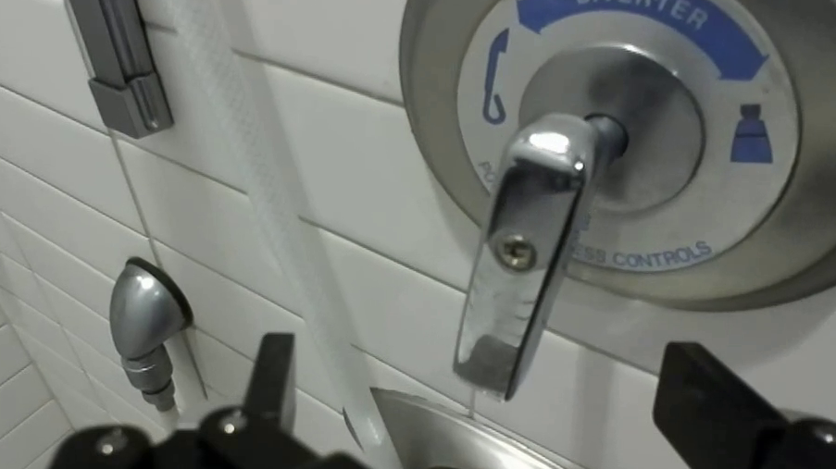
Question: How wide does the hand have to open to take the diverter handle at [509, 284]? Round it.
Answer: 2 centimeters

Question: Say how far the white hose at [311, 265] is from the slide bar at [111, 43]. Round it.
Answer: 13 centimeters

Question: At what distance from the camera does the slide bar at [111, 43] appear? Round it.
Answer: 29 centimeters

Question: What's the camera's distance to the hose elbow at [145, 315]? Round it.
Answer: 46 centimeters

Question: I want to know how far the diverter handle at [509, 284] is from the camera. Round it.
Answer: 16 centimeters

